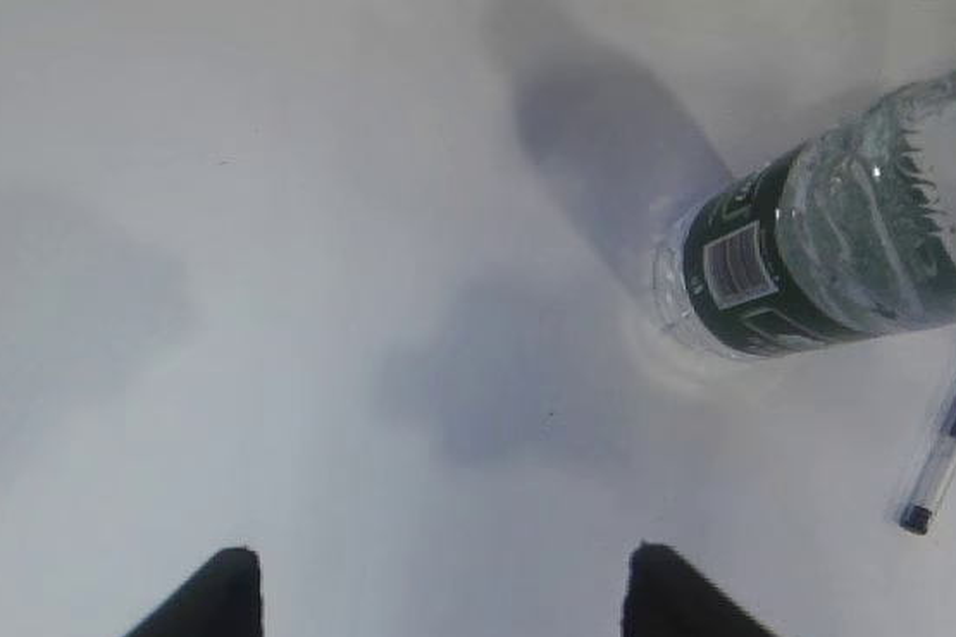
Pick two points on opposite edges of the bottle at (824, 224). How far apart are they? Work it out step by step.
True span ≈ 5.2 cm
Edges: (809, 144), (847, 340)
Apparent span = √((847 - 809)² + (340 - 144)²) = 200 px
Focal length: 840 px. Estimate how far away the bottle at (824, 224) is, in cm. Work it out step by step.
Depth = focal length · true span / apparent span = 840 · 5.2 / 200 = 21.8 cm
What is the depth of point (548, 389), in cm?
28.8
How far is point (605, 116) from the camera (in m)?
0.299
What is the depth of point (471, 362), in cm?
28.3
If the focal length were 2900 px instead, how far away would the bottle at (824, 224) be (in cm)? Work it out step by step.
Depth = focal length · true span / apparent span = 2900 · 5.2 / 200 = 75.4 cm
